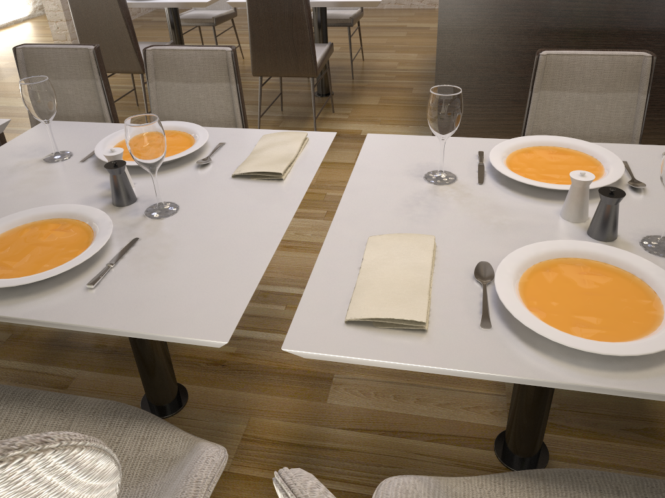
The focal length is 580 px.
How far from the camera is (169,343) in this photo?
2087 mm

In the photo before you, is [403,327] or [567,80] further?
[567,80]

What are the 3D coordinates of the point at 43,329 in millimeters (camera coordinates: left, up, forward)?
(1097, -397, 2187)

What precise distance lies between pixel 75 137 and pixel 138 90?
3101 mm

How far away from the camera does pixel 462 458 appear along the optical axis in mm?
1629

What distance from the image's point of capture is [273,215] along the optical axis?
133cm

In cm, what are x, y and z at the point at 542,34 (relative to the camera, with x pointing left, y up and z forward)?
(-103, 94, 282)

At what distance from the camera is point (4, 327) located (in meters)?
2.20

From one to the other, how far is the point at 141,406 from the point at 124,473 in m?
0.82

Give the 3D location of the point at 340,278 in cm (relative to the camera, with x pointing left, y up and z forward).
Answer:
(-2, -10, 111)

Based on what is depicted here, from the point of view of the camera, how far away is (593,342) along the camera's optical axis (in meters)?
0.89

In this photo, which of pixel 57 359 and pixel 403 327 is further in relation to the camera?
pixel 57 359

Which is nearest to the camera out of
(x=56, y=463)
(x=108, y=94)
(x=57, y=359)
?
(x=56, y=463)

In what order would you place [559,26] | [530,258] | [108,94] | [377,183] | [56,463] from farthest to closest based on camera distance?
[559,26]
[108,94]
[377,183]
[530,258]
[56,463]

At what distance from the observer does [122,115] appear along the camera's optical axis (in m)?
4.20

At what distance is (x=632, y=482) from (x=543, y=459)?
0.66m

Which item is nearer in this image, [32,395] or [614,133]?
[32,395]

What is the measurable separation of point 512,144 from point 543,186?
0.25m

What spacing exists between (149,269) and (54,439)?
2.45 ft

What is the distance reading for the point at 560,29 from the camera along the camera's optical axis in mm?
2794

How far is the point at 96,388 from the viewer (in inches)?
75.5

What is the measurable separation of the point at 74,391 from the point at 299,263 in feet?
3.27

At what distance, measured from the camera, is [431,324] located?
38.9 inches
